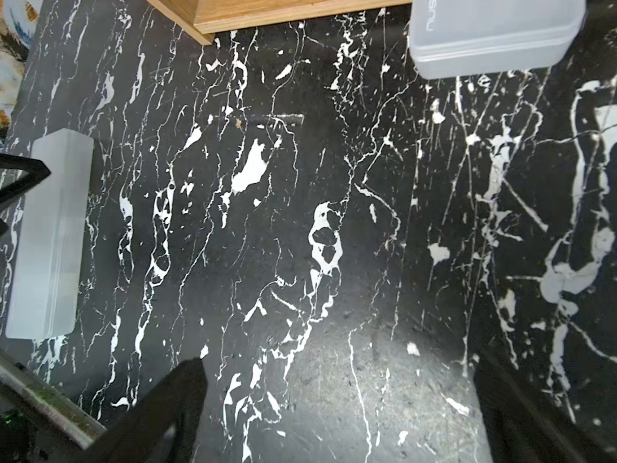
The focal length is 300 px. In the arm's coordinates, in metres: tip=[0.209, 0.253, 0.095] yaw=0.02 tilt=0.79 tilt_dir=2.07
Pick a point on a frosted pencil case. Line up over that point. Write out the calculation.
Frosted pencil case: pixel (497, 4)
Spot straight below the gripper: (405, 330)
Error right in the image ≈ 0.059 m
Error up in the image ≈ 0.142 m
Image right, in the arm's axes = (cos(yaw), sin(yaw)) = (cos(0.02), sin(0.02)) = (1.000, 0.020)
Image up, in the arm's axes = (-sin(yaw), cos(yaw)) = (-0.020, 1.000)
Move = error right × image right + error up × image up = 0.059 × (1.000, 0.020) + 0.142 × (-0.020, 1.000) = (0.056, 0.143) m
Goal = tip + move = (0.209, 0.253) + (0.056, 0.143) = (0.265, 0.396) m
Distance to move = √(0.056² + 0.143²) = 0.154 m
Lined up before the move (within 0.02 m)? 0.154 ≥ 0.02, so no
